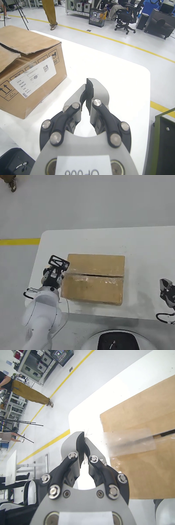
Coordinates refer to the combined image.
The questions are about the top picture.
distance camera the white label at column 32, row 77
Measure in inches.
8.7 inches
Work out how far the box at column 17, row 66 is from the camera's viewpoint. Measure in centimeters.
18.0 centimeters
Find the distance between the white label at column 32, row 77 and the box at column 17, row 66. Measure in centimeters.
4.8 centimeters
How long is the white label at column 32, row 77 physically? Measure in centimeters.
12.7 centimeters
